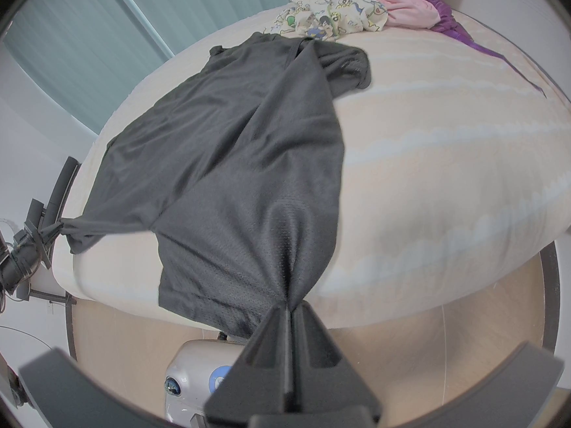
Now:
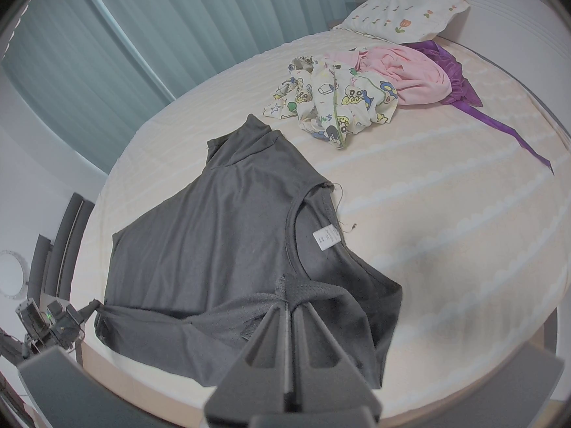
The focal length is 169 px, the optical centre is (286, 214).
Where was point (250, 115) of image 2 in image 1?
[255, 33]
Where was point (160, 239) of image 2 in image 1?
[147, 129]
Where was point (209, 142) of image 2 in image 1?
[211, 50]
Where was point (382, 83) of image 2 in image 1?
[373, 1]
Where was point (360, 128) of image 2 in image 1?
[352, 28]
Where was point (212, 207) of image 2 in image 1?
[205, 86]
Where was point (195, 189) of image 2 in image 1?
[190, 84]
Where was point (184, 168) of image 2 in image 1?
[182, 81]
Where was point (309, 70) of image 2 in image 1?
out of view
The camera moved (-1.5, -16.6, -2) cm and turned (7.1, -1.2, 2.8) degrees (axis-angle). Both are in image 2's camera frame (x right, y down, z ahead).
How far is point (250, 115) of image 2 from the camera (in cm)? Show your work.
Same point in image 1: (255, 33)
Lens distortion: too large to triangulate
Estimated depth: about 35.5 cm
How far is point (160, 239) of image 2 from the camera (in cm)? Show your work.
Same point in image 1: (147, 129)
Lens distortion: too large to triangulate
Estimated depth: about 28.7 cm
